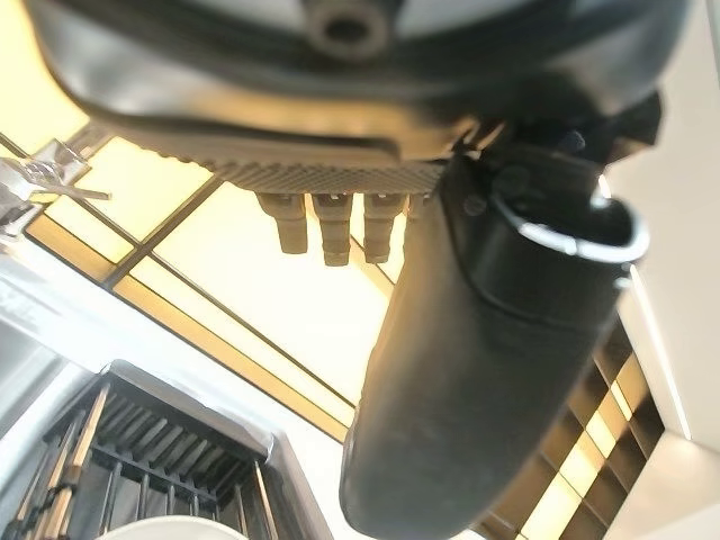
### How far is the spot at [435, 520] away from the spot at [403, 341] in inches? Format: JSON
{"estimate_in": 1.9}

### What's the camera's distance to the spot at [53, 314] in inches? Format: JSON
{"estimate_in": 13.4}

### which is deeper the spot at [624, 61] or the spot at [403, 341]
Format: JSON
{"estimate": "spot at [403, 341]"}

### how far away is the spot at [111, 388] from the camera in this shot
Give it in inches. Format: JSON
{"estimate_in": 14.0}

